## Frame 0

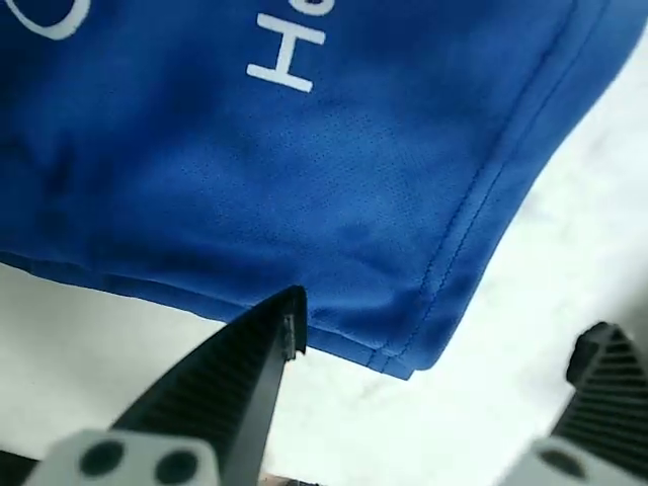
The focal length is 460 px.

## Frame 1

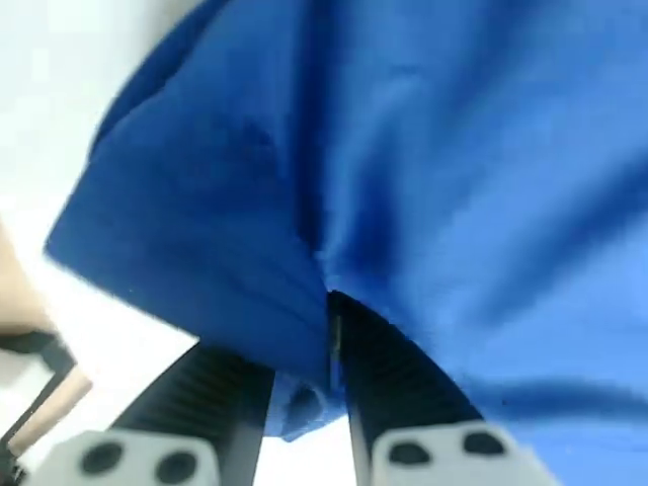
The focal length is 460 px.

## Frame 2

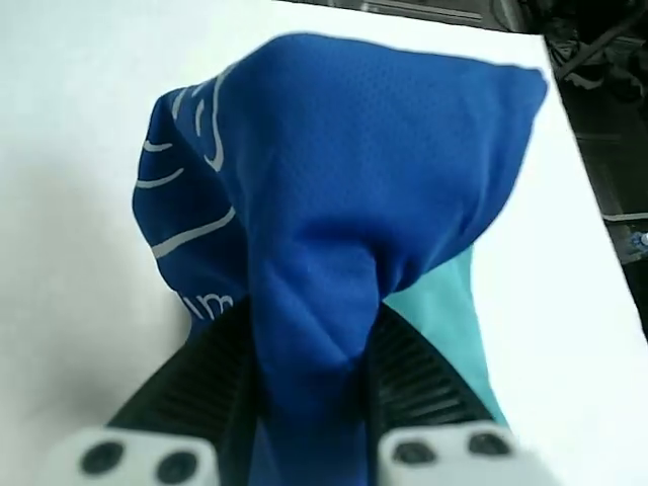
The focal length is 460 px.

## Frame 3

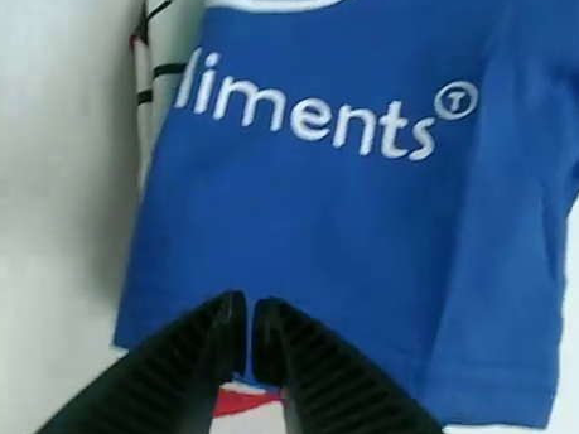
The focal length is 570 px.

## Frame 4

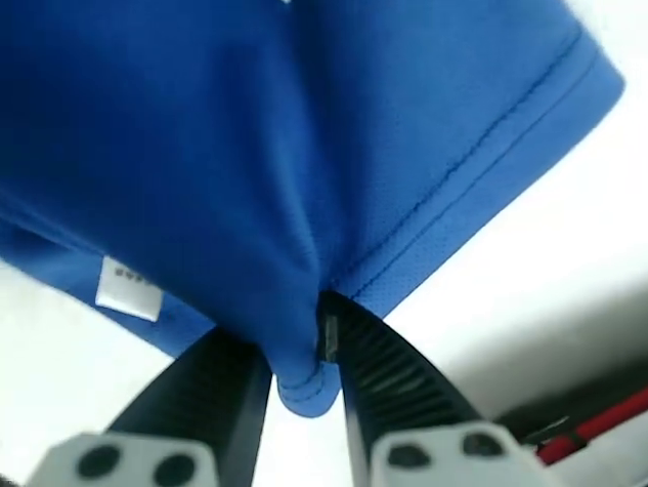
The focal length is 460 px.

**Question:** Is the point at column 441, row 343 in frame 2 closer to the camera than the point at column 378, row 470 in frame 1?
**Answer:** No.

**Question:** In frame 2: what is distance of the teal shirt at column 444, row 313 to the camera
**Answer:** 23.7 centimetres.

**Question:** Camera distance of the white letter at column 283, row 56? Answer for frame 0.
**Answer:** 13.3 centimetres.

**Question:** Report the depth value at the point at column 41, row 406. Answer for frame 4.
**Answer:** 18.0 centimetres.

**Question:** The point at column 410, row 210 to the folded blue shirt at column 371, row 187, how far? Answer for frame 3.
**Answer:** 1.6 centimetres.

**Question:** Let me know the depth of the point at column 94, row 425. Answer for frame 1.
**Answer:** 16.6 centimetres.

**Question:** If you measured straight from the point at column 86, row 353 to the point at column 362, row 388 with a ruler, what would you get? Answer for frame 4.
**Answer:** 11.8 centimetres.

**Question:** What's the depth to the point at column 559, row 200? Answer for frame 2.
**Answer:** 40.8 centimetres.

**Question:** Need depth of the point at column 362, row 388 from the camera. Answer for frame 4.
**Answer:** 9.5 centimetres.

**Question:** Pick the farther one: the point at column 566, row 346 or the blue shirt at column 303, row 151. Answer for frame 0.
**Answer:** The point at column 566, row 346.

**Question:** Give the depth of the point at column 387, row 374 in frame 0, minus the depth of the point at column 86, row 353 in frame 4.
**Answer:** 3.2 centimetres.

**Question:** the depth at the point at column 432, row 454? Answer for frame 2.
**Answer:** 7.5 centimetres.

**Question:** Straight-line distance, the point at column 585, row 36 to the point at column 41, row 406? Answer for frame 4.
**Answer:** 21.8 centimetres.

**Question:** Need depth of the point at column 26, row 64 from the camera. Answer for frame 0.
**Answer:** 14.0 centimetres.

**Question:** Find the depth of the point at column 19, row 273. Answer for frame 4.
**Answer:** 15.3 centimetres.

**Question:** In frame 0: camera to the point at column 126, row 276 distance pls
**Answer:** 17.9 centimetres.

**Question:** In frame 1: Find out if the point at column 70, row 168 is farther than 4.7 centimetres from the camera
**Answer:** Yes.

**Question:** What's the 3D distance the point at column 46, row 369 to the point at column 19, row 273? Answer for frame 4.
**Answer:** 4.1 centimetres.

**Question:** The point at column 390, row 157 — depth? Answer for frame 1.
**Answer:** 11.3 centimetres.

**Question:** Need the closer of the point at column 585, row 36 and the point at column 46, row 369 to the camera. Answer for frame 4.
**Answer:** The point at column 585, row 36.

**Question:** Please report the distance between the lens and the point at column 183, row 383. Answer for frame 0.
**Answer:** 9.3 centimetres.

